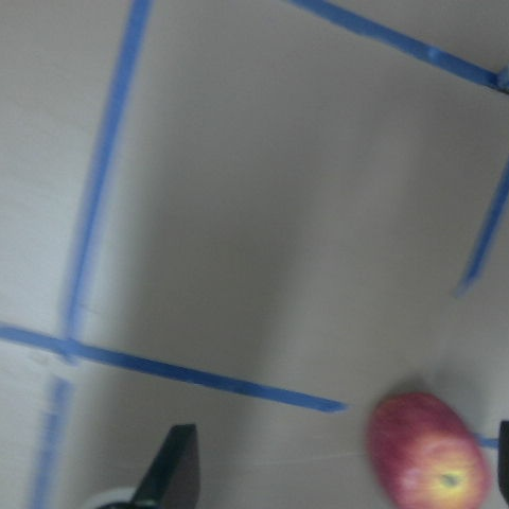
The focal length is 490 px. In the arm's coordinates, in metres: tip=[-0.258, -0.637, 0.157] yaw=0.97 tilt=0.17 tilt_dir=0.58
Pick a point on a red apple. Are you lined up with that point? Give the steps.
Red apple: at (427, 460)
Where the gripper would land: (287, 300)
Offset right in the picture ≈ 0.074 m
Offset up in the picture ≈ -0.089 m
Picture right, in the arm's axes = (cos(yaw), sin(yaw)) = (cos(0.97), sin(0.97)) = (0.565, 0.825)
Picture up, in the arm's axes = (-sin(yaw), cos(yaw)) = (-0.825, 0.565)
Move = offset right × picture right + offset up × picture up = 0.074 × (0.565, 0.825) + (-0.089) × (-0.825, 0.565) = (0.115, 0.011) m
New position = tip + move = (-0.258, -0.637) + (0.115, 0.011) = (-0.143, -0.626) m
Distance to move = √(0.115² + 0.011²) = 0.116 m
Lined up (within 0.02 m)? 0.116 ≥ 0.02, so no
